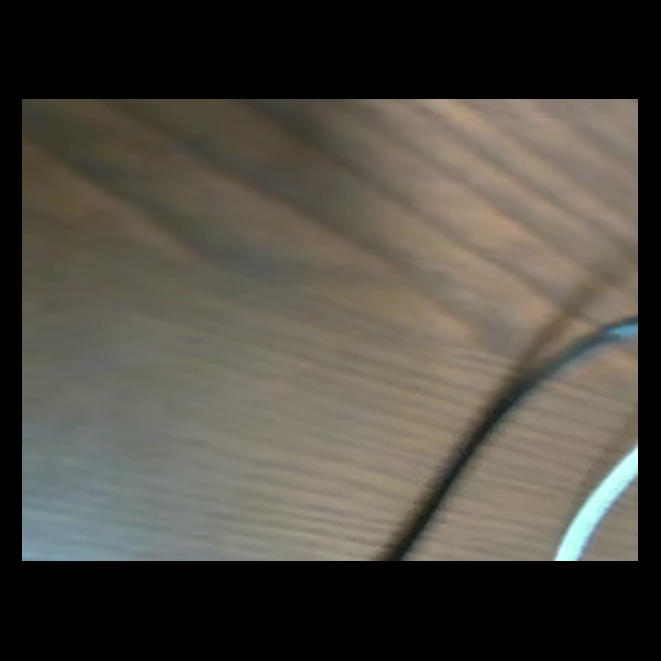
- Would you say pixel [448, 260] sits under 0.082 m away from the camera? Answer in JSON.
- {"result": false}
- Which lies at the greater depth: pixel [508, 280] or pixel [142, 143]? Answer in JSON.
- {"result": "pixel [508, 280]"}
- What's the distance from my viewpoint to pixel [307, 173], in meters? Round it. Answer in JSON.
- {"result_m": 0.18}
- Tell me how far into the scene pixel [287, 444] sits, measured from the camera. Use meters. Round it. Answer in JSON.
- {"result_m": 0.18}
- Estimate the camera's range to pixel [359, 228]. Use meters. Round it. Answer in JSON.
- {"result_m": 0.19}
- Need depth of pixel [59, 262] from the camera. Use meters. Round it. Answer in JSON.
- {"result_m": 0.15}
